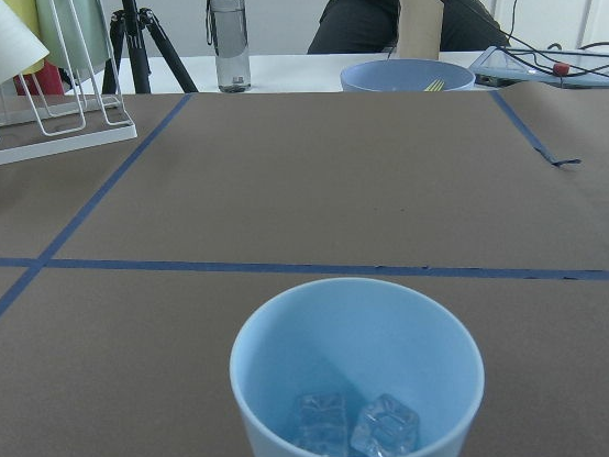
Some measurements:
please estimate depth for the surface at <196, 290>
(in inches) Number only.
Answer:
13
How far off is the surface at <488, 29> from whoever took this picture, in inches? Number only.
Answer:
56
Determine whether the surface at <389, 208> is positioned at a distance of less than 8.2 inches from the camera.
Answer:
No.
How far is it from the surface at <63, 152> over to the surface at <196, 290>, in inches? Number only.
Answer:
12
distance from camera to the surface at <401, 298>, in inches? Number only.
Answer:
7
